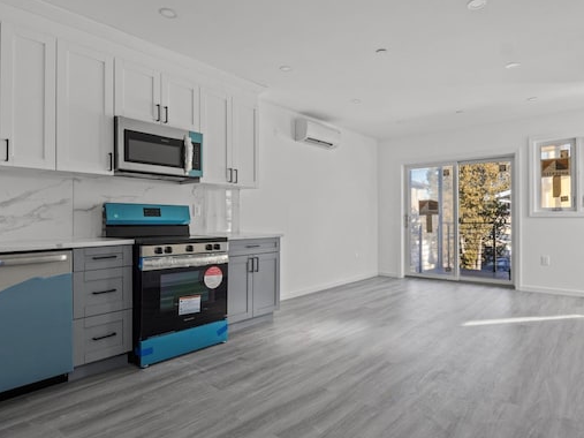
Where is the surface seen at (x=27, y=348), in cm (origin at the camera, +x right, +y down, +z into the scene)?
(-158, 77, 247)

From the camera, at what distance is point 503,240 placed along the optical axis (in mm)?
5922

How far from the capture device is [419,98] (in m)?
4.72

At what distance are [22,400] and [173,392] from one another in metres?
0.87

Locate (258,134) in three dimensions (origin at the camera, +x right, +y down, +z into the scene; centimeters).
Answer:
(-36, -92, 440)

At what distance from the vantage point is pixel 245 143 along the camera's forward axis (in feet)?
13.9

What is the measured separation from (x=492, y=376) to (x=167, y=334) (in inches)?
91.5

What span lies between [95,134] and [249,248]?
1.61 meters

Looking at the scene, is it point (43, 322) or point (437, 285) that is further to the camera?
point (437, 285)

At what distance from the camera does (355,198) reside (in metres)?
6.61

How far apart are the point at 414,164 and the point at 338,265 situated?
223 cm

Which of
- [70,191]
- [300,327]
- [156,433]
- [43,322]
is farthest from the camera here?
[300,327]

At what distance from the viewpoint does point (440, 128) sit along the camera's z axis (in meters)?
6.22

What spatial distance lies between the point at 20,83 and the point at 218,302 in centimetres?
209

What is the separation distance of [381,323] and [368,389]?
59.4 inches

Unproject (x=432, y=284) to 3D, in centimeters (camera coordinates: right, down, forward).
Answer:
(217, 100, 612)

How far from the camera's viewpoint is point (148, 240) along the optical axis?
3.02m

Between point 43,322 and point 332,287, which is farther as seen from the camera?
point 332,287

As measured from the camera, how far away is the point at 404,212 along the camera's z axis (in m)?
6.93

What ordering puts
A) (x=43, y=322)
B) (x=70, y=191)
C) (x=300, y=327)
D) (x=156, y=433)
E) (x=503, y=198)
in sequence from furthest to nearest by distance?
(x=503, y=198) > (x=300, y=327) > (x=70, y=191) > (x=43, y=322) > (x=156, y=433)

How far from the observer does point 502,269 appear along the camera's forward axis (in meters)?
5.95

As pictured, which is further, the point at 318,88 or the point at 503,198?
the point at 503,198

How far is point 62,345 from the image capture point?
262 cm
